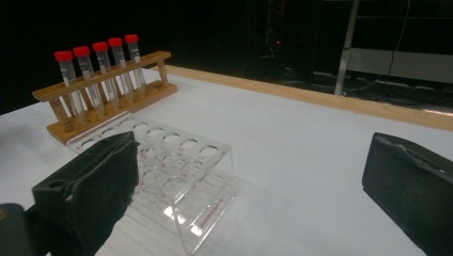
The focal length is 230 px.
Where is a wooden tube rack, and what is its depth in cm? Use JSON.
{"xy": [52, 94], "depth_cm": 32.9}
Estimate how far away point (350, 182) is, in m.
0.260
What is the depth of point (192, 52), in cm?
174.9
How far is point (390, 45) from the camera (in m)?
1.572
